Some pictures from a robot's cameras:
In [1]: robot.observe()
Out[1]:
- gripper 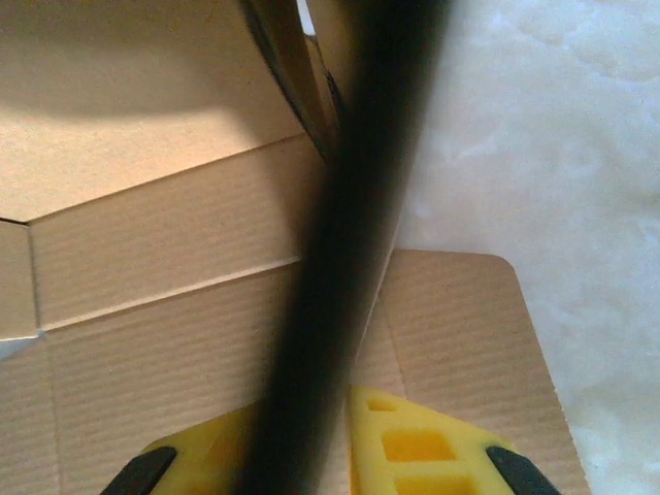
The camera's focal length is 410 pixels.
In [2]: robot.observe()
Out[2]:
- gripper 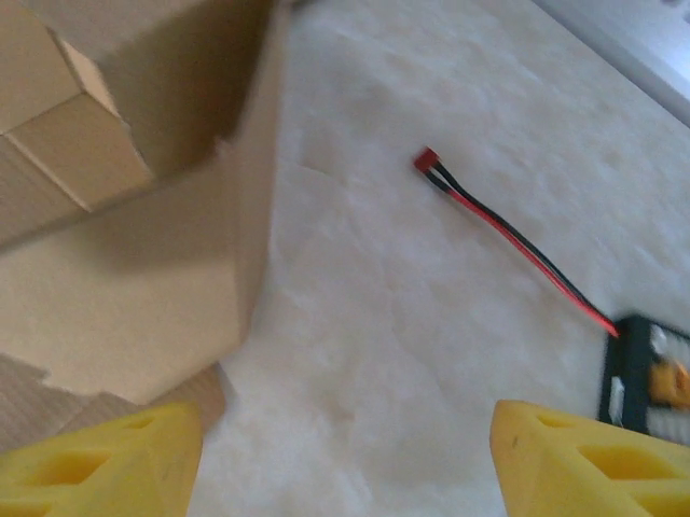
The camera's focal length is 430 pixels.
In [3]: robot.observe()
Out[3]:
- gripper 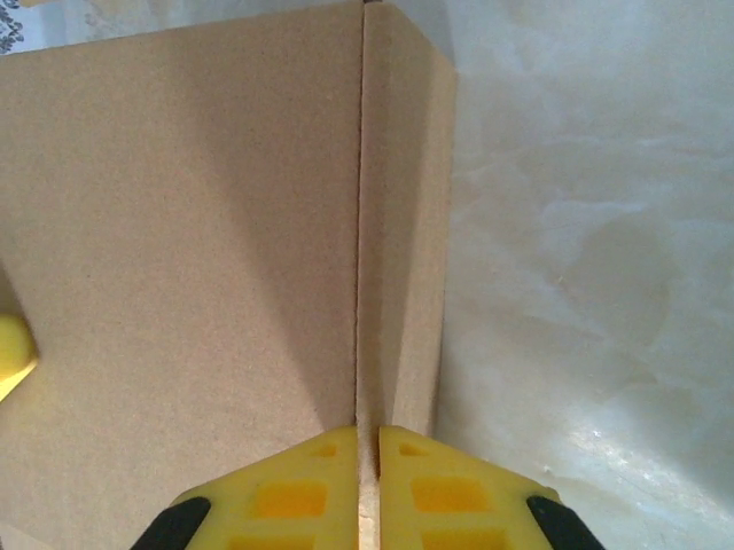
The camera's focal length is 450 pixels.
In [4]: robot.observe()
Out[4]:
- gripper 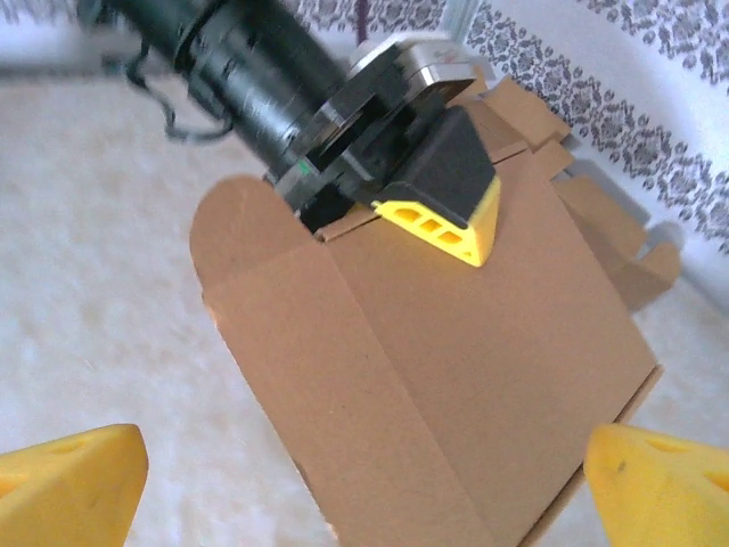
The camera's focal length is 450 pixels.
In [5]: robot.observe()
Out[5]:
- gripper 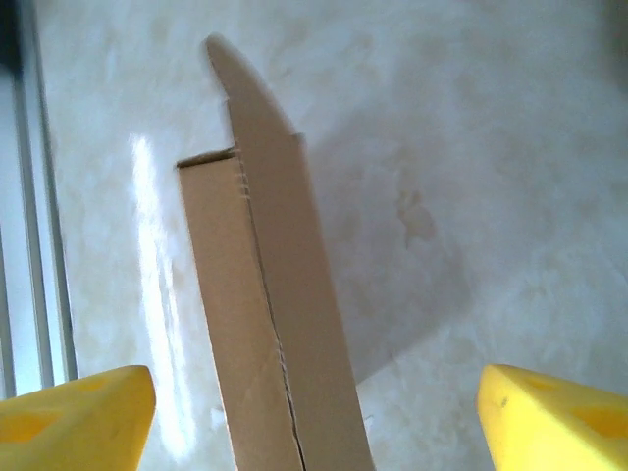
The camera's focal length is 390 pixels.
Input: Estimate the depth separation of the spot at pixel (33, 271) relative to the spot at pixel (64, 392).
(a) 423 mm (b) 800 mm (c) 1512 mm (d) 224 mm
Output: d
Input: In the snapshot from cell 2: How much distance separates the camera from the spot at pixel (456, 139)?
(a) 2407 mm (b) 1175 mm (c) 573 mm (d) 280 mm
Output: d
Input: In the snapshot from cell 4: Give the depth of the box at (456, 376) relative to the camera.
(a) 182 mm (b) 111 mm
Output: a
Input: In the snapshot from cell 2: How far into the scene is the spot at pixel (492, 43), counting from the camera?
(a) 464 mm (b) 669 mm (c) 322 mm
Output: c
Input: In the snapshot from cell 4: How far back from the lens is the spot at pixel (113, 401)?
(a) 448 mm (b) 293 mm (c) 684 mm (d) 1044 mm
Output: b
